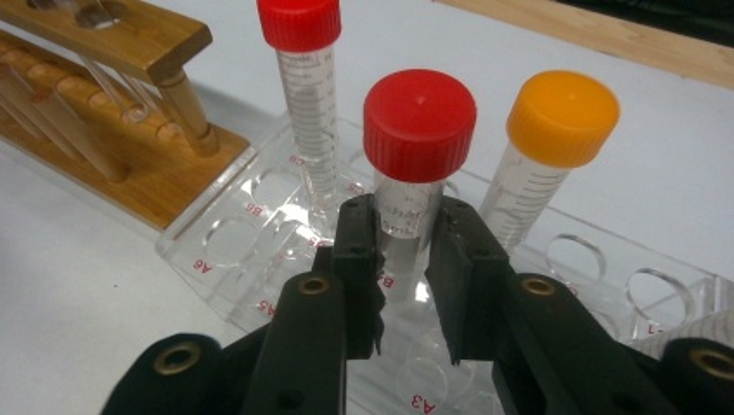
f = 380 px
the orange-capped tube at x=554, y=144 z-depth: 3.1in
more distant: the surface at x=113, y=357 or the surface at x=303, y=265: the surface at x=113, y=357
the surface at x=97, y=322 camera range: 6.8in
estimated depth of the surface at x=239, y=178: 5.1in
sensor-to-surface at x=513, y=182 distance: 3.8in
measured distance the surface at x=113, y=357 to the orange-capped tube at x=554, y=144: 7.5in
